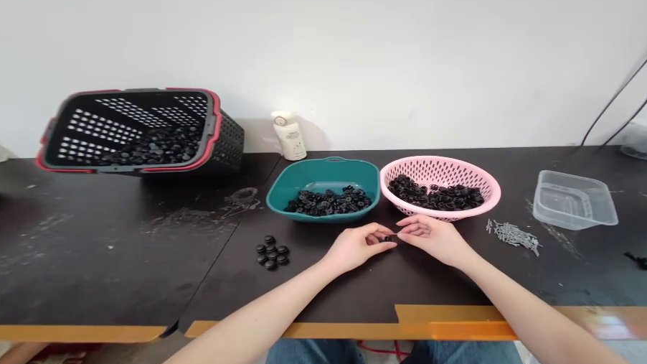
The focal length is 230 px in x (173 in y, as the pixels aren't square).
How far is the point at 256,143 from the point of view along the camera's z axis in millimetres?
719

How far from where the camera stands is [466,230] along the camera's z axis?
1.354 feet

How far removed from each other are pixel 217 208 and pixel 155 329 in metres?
0.283

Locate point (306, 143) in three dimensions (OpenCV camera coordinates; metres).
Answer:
(-0.049, -0.162, 0.726)

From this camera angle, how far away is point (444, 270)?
0.352 metres

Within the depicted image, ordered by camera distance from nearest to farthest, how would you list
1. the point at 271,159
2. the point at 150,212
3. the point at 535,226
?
the point at 535,226, the point at 150,212, the point at 271,159

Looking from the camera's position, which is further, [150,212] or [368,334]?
[150,212]

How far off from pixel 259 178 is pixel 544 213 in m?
0.682

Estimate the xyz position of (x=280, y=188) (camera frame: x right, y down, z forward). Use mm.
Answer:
(-87, 17, 488)

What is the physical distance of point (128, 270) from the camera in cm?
45.6

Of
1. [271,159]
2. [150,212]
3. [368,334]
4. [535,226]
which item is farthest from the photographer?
[271,159]

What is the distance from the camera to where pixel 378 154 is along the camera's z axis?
0.706 m

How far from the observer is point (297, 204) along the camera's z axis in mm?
497

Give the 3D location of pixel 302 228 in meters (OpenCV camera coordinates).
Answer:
(-0.044, 0.133, 0.511)

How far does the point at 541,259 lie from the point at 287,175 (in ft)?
1.729

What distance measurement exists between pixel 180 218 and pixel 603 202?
0.874 meters

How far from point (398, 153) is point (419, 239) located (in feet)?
1.433

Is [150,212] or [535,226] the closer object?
[535,226]

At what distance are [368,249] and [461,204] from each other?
0.214 meters

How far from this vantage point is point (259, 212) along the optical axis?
1.751 feet

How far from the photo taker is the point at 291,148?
669 mm

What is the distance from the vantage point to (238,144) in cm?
66.1
